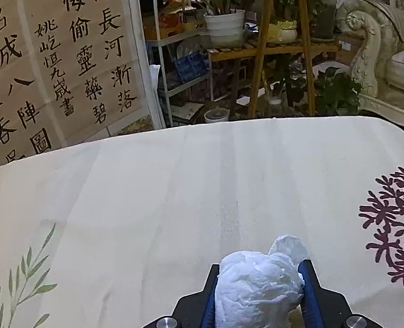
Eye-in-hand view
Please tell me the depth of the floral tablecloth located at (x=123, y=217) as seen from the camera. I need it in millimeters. Estimated at 190 mm.
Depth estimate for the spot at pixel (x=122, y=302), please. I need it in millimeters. Depth: 138 mm.
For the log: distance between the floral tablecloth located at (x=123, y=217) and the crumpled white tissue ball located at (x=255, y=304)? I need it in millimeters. Roughly 132 mm.
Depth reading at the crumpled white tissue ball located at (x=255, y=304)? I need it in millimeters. Looks like 80 mm.
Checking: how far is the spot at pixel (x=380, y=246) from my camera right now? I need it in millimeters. About 134 mm.
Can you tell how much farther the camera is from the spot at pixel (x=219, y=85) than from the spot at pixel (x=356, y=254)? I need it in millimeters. That's about 1261 mm.
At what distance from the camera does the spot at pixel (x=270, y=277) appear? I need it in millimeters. Estimated at 85 mm.
